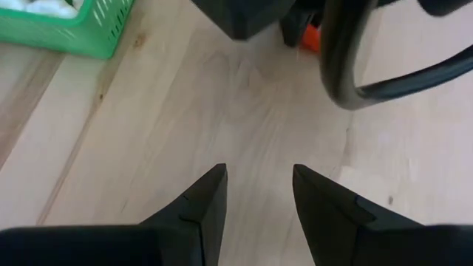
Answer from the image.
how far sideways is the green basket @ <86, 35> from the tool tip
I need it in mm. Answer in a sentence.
The left/right gap between the gripper fingers and the green basket @ <86, 35> measures 112 millimetres to the left.
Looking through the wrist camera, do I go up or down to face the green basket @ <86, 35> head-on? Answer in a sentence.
In my own camera frame, to point at the green basket @ <86, 35> I have to go up.
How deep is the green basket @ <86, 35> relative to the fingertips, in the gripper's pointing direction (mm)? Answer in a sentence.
Measured along the approach axis, the fingertips are short of the green basket @ <86, 35> by 74 millimetres.
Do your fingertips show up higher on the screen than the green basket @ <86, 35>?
No.
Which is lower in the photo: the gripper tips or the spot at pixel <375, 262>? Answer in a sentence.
The spot at pixel <375, 262> is lower in the photo.
